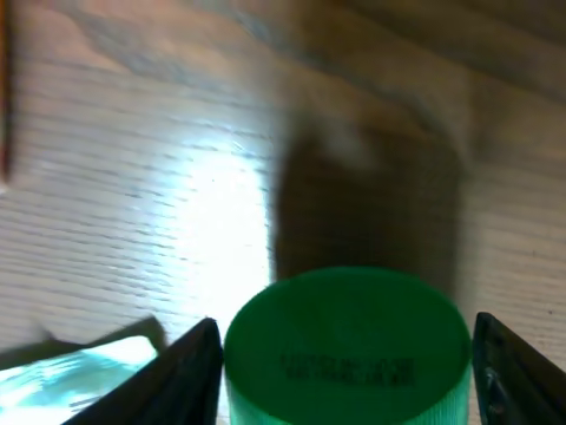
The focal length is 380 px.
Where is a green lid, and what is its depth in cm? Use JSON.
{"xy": [348, 341], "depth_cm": 8.8}
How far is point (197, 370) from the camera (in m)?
0.081
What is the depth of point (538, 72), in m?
0.110
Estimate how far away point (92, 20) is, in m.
0.101
